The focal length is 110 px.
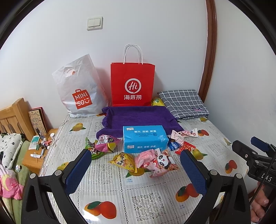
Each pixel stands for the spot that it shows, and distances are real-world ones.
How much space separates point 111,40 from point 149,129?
0.51 meters

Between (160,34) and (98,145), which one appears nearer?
(98,145)

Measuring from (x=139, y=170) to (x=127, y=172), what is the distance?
39mm

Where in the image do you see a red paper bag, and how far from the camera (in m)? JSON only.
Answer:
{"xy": [132, 84], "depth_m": 0.527}

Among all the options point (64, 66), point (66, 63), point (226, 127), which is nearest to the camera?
point (64, 66)

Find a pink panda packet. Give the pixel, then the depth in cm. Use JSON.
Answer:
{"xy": [160, 163], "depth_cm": 27.0}

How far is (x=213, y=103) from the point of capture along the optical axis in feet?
2.13

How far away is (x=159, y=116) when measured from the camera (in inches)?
22.70

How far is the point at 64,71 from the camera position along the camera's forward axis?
36.5 cm

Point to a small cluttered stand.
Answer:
[39, 148]

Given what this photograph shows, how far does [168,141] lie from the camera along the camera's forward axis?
39.9cm

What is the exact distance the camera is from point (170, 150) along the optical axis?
1.229 feet

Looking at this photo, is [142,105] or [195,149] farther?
[142,105]

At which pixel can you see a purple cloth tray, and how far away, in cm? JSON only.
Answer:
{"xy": [140, 116], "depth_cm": 56.5}

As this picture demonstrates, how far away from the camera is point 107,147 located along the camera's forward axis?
31.5cm

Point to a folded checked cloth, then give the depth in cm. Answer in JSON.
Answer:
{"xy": [182, 103], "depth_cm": 64.9}

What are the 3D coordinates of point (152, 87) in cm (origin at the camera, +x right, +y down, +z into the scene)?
(9.2, -17.6, 55.9)

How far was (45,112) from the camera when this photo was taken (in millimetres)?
594

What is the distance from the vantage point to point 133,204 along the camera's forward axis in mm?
207

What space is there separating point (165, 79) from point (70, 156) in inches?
26.79

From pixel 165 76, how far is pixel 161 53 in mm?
158

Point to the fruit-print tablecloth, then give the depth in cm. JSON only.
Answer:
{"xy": [148, 203], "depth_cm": 21.1}

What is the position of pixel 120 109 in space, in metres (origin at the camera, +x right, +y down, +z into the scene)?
(-0.083, -0.056, 0.580)
